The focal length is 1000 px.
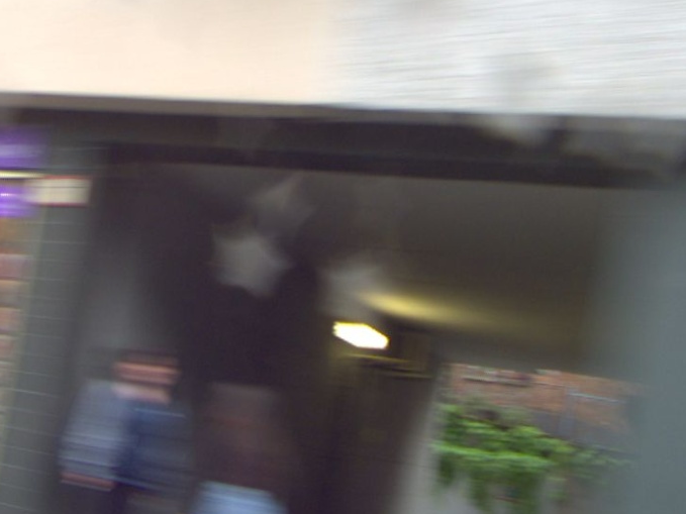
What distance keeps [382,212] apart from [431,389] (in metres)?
10.1

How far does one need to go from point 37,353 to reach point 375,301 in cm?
651

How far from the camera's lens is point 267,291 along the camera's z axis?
33.4 ft

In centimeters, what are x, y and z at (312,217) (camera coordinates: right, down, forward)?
(-28, -31, 860)

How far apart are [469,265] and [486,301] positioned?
69.4 inches

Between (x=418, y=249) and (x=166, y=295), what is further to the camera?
(x=418, y=249)

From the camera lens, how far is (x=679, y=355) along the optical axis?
5.52 metres

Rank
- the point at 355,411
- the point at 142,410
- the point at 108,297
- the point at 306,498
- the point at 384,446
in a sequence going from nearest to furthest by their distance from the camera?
1. the point at 142,410
2. the point at 108,297
3. the point at 306,498
4. the point at 355,411
5. the point at 384,446

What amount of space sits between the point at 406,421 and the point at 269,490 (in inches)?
408

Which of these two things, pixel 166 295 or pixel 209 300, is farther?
pixel 209 300

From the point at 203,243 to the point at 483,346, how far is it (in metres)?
7.32

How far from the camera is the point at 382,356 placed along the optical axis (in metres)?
14.5

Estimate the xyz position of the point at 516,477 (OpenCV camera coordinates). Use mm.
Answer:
(3671, 4585, 22001)

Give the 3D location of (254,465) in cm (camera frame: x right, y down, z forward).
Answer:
(-56, 125, 616)

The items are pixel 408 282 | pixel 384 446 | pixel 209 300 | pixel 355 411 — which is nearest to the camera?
pixel 209 300

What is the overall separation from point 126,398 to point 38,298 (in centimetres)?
89

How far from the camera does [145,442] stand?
21.5 feet

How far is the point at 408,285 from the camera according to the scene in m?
11.1

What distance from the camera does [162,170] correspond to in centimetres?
715

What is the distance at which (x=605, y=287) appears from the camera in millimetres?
9505

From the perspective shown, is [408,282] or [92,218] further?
[408,282]

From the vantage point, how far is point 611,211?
7.04 m

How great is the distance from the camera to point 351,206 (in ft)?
26.3
